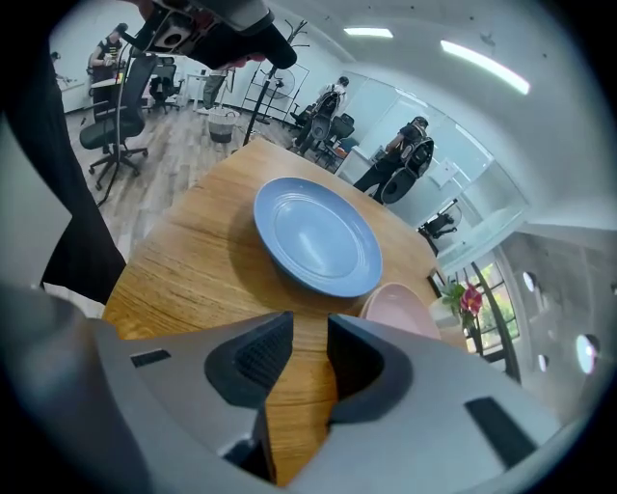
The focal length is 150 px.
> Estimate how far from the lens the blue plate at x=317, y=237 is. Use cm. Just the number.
24.8
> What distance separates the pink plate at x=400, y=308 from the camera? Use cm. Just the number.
23.5
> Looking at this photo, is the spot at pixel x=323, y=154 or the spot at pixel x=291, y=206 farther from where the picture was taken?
spot at pixel x=323, y=154
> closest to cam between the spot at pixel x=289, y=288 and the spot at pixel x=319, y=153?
spot at pixel x=289, y=288
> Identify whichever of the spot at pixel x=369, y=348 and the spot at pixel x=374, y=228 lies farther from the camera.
spot at pixel x=374, y=228
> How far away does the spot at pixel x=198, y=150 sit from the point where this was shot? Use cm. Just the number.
133.0
